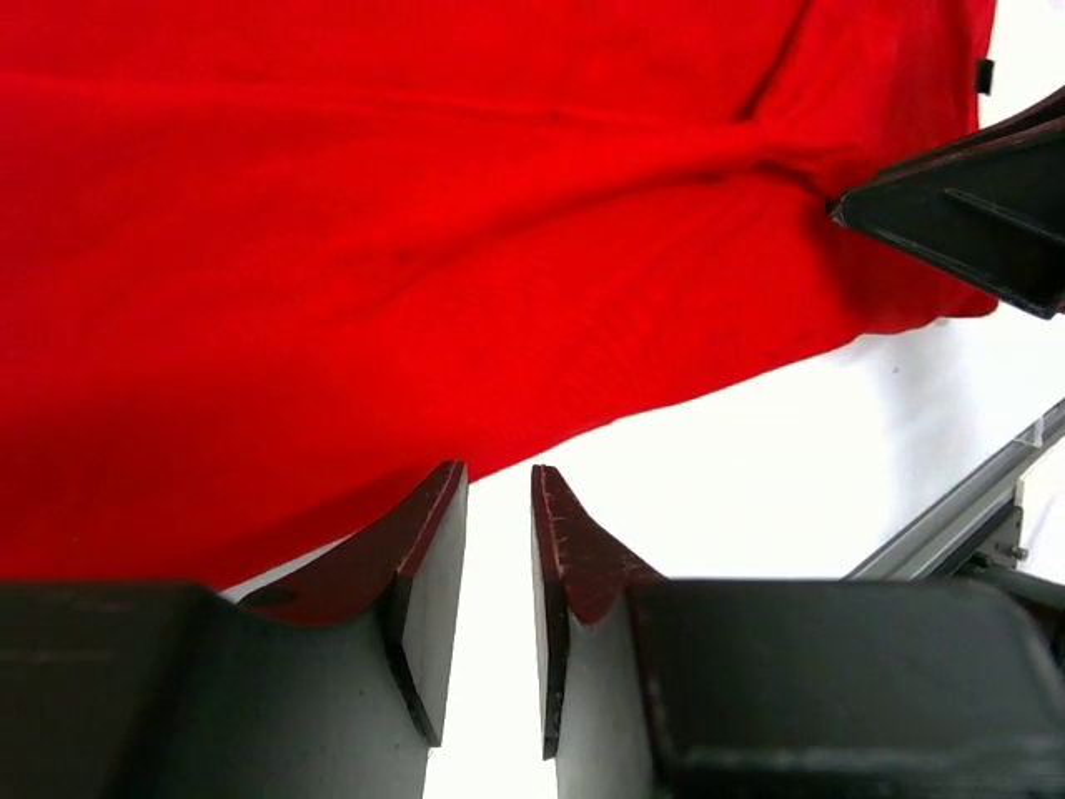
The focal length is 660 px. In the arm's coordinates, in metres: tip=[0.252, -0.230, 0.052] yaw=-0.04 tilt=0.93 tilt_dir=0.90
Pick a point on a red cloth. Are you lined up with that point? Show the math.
Red cloth: at (330, 248)
Spot straight below the gripper: (418, 448)
Error right in the picture ≈ -0.022 m
Error up in the picture ≈ 0.052 m
Picture right, in the arm's axes = (cos(yaw), sin(yaw)) = (cos(-0.04), sin(-0.04)) = (0.999, -0.040)
Picture up, in the arm's axes = (-sin(yaw), cos(yaw)) = (0.040, 0.999)
Move = error right × picture right + error up × picture up = -0.022 × (0.999, -0.040) + 0.052 × (0.040, 0.999) = (-0.020, 0.053) m
Goal = tip + move = (0.252, -0.230) + (-0.020, 0.053) = (0.232, -0.177) m
Length of the move = √((-0.020)² + 0.053²) = 0.057 m
Lined up (within 0.02 m)? 0.057 ≥ 0.02, so no
